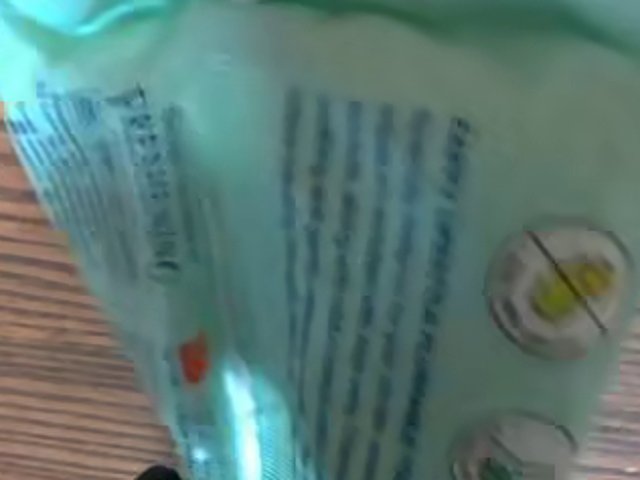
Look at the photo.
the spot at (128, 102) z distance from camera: 75 mm.
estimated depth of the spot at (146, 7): 78 mm.
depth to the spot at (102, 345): 122 mm.
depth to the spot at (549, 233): 63 mm.
